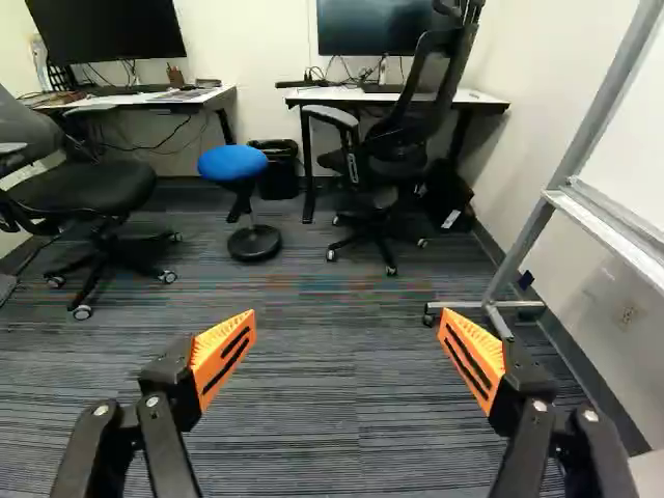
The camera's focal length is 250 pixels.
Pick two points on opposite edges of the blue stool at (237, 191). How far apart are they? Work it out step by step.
Actual span ≈ 59.8 cm
Opposite edges: (230, 146), (249, 260)
Span in the image = sqrt((249 - 230)^2 + (260 - 146)^2) = 116 px
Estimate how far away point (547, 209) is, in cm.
77.3
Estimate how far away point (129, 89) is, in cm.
155.1
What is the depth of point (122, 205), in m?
0.987
